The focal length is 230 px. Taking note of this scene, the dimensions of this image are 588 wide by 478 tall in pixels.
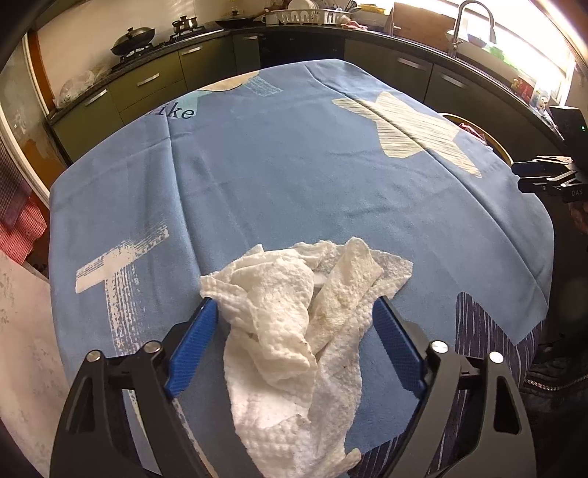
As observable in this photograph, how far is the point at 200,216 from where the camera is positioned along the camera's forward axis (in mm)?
168

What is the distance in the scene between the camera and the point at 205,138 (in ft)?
0.756

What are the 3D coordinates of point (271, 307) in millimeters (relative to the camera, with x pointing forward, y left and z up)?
(104, 9, -30)

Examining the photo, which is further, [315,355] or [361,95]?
[361,95]

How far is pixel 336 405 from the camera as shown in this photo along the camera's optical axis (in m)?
0.089

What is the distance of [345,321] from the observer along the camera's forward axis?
4.52 inches

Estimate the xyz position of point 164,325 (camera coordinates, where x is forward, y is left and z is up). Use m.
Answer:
(0.122, 0.082, -0.054)

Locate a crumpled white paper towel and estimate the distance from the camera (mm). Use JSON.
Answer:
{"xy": [297, 324], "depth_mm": 102}

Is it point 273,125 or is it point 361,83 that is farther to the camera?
point 361,83

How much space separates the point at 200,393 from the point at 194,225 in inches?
4.72

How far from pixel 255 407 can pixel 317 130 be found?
0.827ft

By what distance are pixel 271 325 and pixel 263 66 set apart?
148.7cm

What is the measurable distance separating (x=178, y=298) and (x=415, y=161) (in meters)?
0.249

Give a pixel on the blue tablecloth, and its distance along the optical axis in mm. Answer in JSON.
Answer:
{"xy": [279, 165], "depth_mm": 197}

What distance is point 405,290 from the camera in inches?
5.20

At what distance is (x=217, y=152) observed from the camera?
0.213 meters

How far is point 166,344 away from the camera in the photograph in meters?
0.070

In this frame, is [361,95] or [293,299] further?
[361,95]

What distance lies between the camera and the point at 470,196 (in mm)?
178
